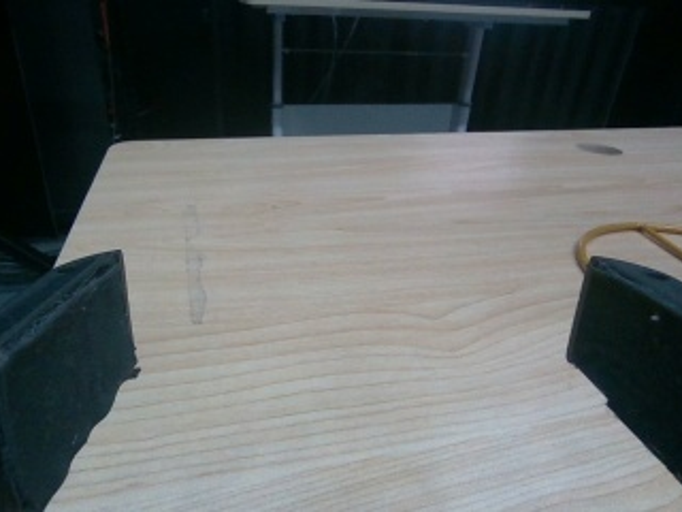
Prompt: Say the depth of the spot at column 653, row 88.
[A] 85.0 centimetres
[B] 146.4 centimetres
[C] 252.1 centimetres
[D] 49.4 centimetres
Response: B

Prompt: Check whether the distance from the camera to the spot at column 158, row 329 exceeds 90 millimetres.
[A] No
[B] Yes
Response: B

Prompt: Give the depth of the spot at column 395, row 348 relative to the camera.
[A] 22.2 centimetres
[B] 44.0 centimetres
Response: A

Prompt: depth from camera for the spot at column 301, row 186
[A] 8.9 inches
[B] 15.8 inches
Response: B

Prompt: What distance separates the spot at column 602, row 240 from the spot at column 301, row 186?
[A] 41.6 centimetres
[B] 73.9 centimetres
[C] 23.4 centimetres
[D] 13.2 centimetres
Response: C

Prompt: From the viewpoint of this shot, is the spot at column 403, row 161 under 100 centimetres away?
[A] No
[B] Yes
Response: B

